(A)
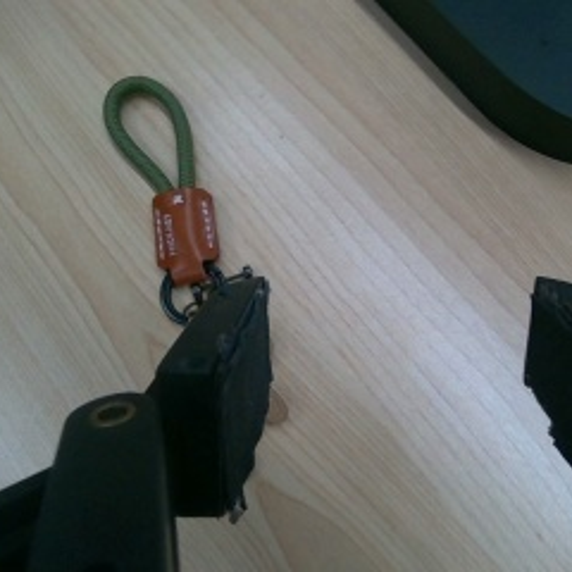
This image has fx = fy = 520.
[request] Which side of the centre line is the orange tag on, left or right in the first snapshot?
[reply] left
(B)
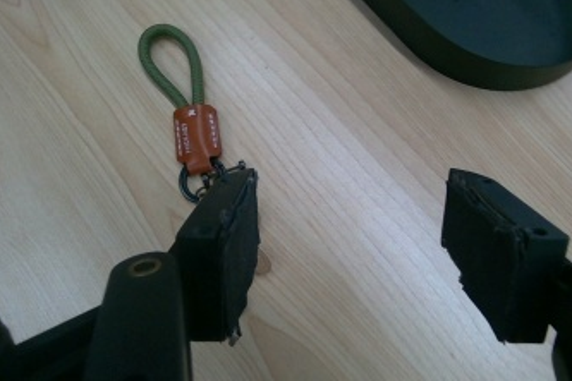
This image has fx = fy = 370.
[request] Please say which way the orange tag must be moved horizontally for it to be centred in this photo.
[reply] right
